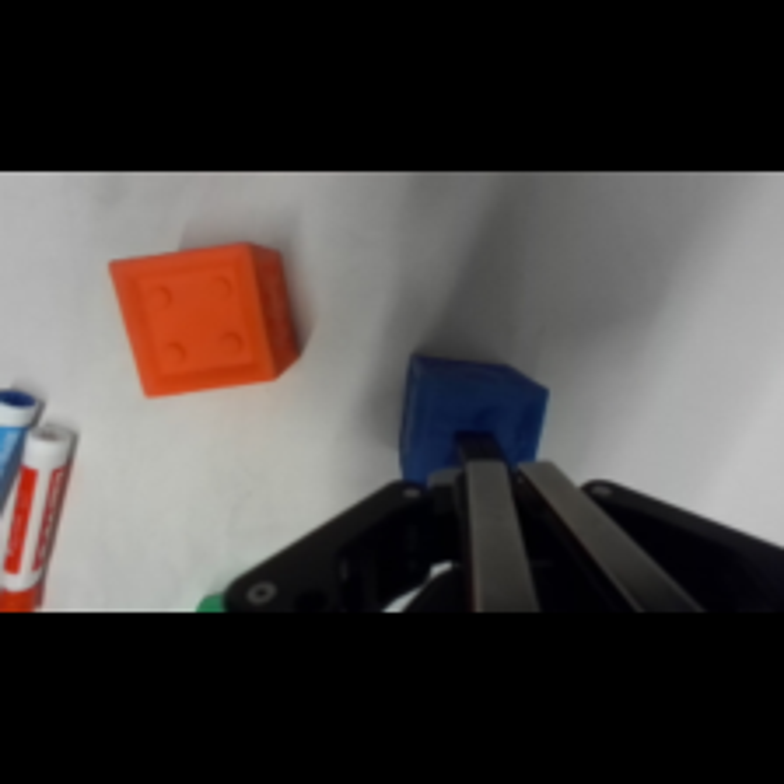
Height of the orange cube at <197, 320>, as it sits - 4.9 centimetres
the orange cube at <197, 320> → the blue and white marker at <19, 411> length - 12.0 centimetres
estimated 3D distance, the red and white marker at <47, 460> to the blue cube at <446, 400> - 20.2 centimetres
